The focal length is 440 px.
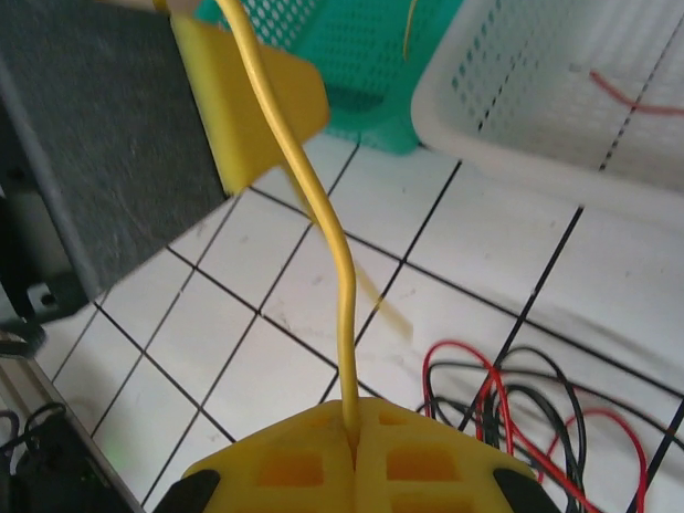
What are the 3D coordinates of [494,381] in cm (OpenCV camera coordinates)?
(10.2, 8.4, 29.0)

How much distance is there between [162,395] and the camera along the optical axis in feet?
1.35

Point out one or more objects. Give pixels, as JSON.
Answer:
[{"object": "yellow cable", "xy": [321, 215]}]

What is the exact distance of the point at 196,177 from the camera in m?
0.09

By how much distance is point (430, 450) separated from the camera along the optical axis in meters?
0.07

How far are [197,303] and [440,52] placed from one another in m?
0.31

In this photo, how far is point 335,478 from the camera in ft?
0.20

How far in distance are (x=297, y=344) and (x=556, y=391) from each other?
0.650ft

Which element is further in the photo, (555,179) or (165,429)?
(165,429)

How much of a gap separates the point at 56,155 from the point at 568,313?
0.978 feet

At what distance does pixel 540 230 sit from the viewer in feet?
1.03

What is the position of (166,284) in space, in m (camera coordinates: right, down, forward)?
(-0.186, 0.030, 0.461)

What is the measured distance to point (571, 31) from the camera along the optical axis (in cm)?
35.0

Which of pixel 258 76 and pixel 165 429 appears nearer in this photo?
pixel 258 76

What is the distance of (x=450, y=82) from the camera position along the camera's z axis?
27.8cm

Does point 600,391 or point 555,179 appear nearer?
point 555,179

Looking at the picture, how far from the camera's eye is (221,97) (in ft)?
0.27

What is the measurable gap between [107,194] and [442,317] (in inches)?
10.87
